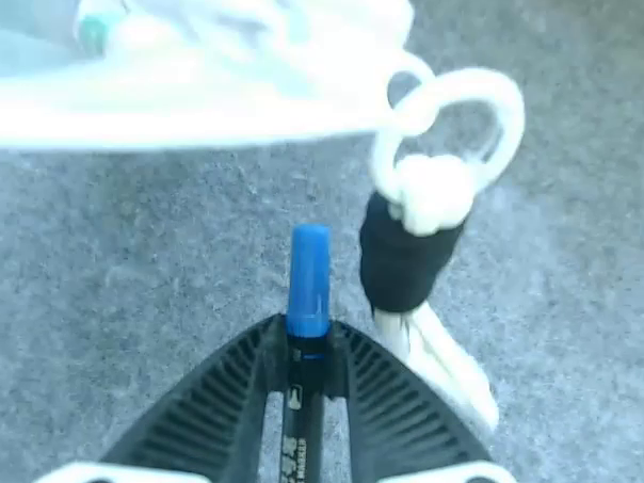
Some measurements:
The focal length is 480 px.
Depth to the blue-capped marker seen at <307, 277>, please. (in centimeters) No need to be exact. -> About 12 centimeters from the camera.
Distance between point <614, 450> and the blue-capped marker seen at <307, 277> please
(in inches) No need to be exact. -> It comes to 8 inches.
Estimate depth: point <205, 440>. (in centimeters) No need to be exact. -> 8 centimeters from the camera.
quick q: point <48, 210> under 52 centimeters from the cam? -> Yes
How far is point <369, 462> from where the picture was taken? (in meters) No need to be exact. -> Approximately 0.08 meters.
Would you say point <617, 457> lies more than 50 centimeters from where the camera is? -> No
